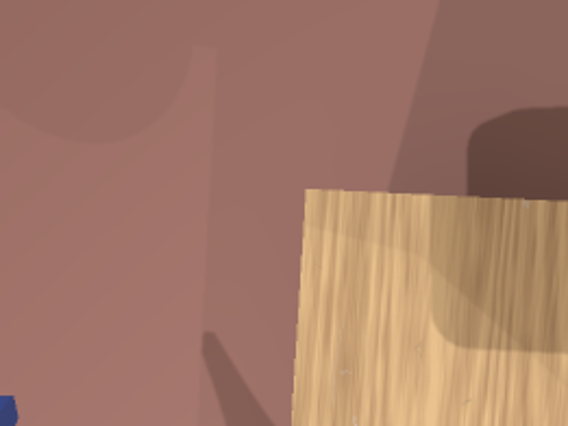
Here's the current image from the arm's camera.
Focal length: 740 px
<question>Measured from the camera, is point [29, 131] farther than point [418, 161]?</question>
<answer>yes</answer>
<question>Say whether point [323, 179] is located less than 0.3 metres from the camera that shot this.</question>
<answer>yes</answer>
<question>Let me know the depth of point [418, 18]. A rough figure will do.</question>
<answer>roughly 0.17 metres</answer>
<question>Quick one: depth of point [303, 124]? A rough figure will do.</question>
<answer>roughly 0.18 metres</answer>
